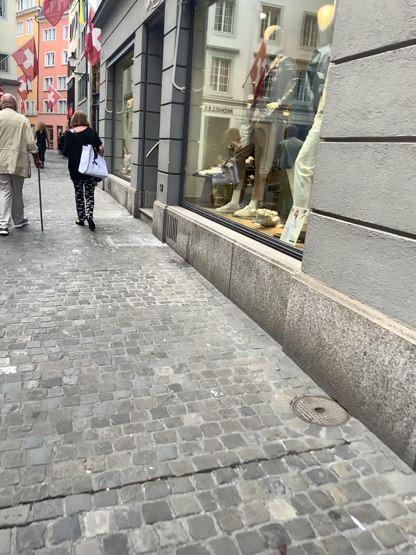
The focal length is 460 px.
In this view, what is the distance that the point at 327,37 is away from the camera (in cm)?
367

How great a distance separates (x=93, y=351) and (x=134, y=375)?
39 cm

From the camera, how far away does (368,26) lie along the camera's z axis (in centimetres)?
223

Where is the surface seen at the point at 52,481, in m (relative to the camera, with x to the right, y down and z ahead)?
(-0.60, 0.80, 1.76)

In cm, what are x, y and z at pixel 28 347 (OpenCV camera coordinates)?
(-111, 47, 285)

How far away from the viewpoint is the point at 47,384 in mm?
2447

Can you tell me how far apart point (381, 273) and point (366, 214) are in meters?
0.31

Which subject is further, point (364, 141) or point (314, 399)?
point (314, 399)

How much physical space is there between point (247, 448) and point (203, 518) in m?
0.45

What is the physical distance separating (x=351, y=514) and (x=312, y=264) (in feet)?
4.67

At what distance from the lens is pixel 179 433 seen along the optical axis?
2111 millimetres

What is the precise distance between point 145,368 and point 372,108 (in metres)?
1.84

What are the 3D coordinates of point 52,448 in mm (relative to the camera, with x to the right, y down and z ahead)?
(-656, 749, 1944)

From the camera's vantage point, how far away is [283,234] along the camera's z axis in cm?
366

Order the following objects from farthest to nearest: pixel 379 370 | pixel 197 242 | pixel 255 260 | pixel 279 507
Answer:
pixel 197 242, pixel 255 260, pixel 379 370, pixel 279 507

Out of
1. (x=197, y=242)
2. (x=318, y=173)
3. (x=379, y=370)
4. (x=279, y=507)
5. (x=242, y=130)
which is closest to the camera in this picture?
(x=279, y=507)

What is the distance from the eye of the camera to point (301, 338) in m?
2.84

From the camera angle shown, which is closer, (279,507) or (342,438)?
(279,507)

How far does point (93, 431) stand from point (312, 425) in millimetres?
1045

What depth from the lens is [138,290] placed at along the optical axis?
397 cm

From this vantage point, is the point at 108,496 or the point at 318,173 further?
the point at 318,173

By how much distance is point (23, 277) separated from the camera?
13.5 feet

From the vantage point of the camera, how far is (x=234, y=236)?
12.9 feet
